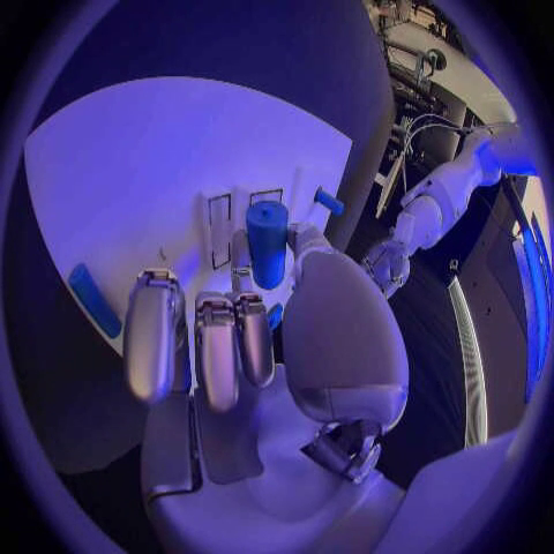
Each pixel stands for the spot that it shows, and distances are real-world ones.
Question: Distance, the spot at column 290, row 120 to the spot at column 219, row 233?
Answer: 4.6 inches

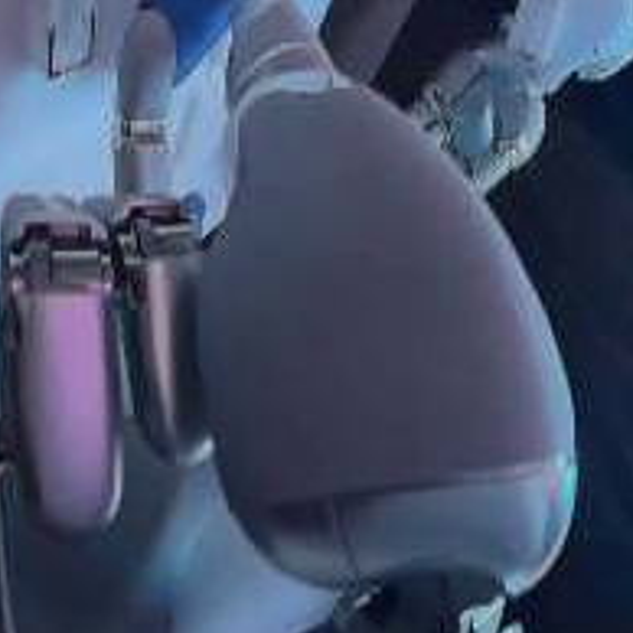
Question: Distance, the spot at column 588, row 350 to the spot at column 44, row 145?
Answer: 70.4 inches

